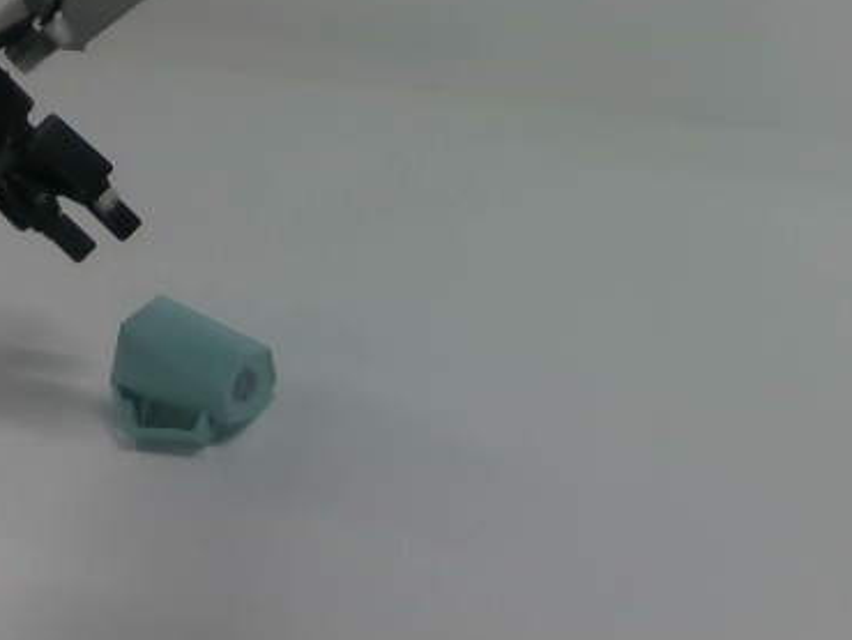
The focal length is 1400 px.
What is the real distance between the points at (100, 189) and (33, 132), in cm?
6.4
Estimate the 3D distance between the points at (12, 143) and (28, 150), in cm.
1.3
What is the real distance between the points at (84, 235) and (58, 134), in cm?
13.6
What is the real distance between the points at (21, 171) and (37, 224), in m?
0.079
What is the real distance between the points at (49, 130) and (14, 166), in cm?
5.2
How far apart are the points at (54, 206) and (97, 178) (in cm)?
11.3
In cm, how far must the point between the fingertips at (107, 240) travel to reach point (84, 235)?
4.5
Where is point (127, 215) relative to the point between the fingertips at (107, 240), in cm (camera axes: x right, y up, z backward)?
2.8, 2.1, 4.5
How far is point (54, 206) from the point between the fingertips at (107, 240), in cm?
6.1
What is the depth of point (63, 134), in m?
1.011
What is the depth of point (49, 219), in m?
1.108
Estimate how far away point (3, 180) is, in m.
1.056
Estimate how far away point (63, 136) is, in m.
1.011
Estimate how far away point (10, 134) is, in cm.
102.2
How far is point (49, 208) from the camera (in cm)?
111.1
